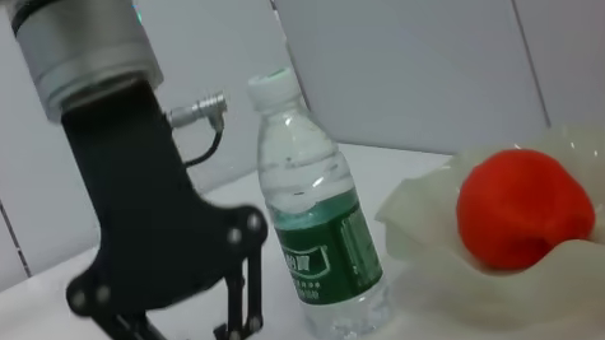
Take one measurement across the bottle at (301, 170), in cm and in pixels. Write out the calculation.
Physical span ≈ 17.6 cm
Edge pixels: (271, 76), (356, 336)
Span in the image = √((356 - 271)² + (336 - 76)²) = 274 px
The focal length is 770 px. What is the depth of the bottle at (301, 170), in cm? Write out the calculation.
Depth = focal length · physical span / span in the image = 770 · 17.6 / 274 = 49.5 cm
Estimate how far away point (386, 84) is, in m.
0.850
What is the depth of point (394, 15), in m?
0.792
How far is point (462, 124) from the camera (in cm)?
75.8
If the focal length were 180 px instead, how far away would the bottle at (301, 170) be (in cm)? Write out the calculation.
Depth = focal length · physical span / span in the image = 180 · 17.6 / 274 = 11.6 cm
